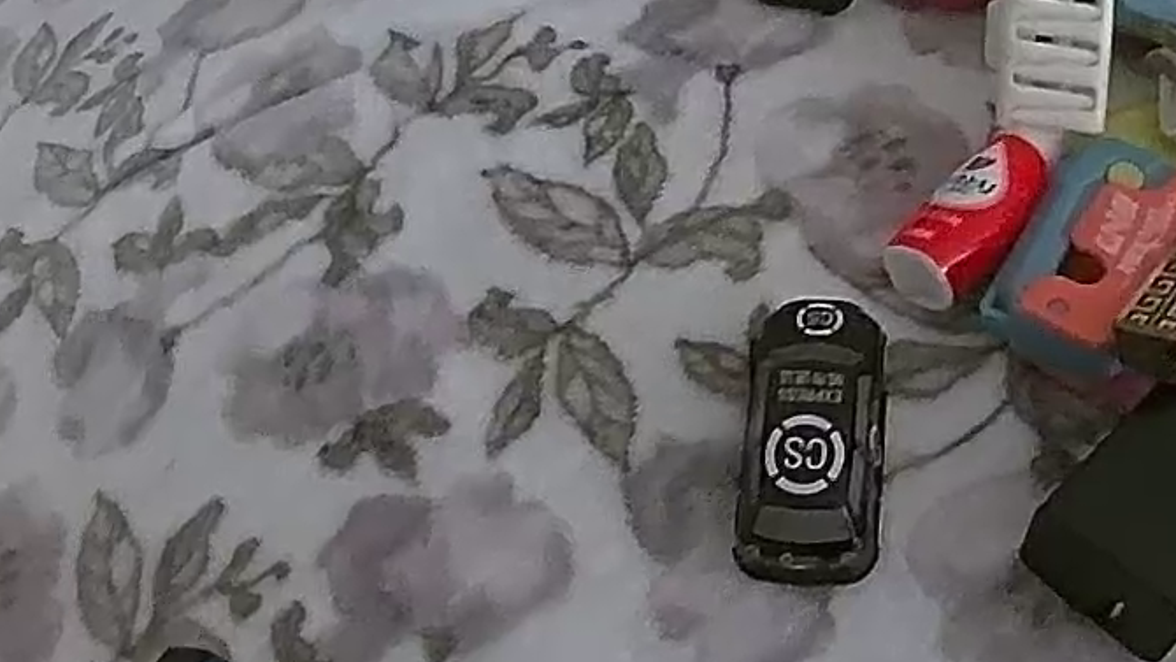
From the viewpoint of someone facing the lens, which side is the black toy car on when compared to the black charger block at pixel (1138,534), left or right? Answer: right
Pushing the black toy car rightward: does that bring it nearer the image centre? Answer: no
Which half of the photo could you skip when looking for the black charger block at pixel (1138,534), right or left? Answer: left
